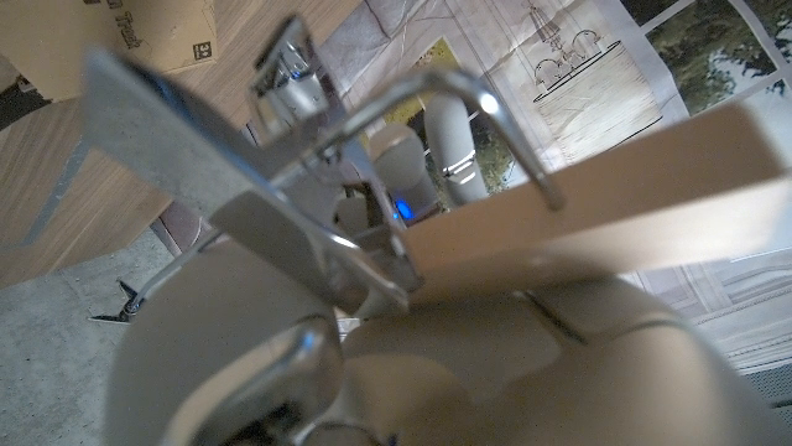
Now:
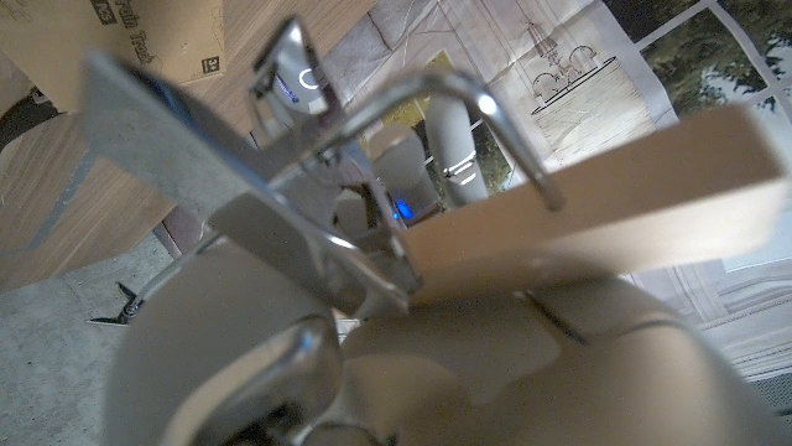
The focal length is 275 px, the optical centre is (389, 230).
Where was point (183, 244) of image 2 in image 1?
[181, 240]
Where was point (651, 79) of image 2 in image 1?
[657, 64]
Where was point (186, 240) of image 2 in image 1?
[183, 236]
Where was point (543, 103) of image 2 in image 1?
[545, 90]
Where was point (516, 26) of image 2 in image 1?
[517, 10]
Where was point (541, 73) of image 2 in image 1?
[543, 59]
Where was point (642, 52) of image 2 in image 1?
[648, 36]
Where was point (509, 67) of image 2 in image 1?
[510, 53]
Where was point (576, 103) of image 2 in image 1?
[579, 89]
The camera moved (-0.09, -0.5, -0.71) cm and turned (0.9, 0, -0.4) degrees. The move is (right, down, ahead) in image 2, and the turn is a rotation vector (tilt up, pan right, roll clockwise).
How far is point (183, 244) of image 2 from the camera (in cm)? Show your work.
In image 1: (181, 240)
Lens distortion: small
With the camera's turn undone = (181, 240) rotated by (-0.9, 0, 0.4) degrees = (181, 243)
Shift in x = 181 - 183 = -2 px, too small to triangulate
Depth by eye ≈ 79.8 cm
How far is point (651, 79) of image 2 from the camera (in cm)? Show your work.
In image 1: (657, 64)
Lens distortion: small, but non-square pixels can throw off triangulation
Depth by eye ≈ 35.4 cm
